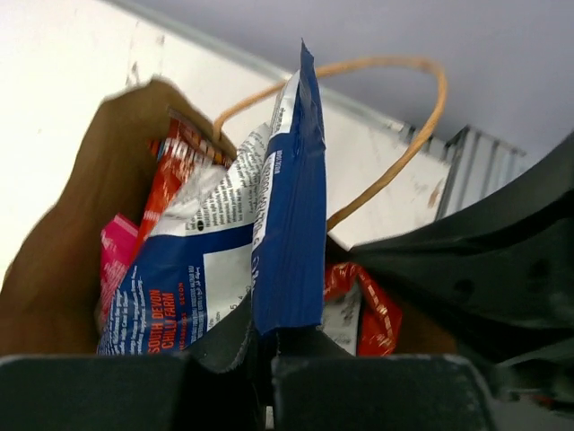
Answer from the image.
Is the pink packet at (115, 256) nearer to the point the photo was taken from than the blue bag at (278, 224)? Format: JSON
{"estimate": false}
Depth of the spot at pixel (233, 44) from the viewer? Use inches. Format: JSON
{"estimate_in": 20.8}
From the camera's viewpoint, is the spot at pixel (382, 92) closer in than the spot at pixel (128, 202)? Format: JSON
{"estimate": false}
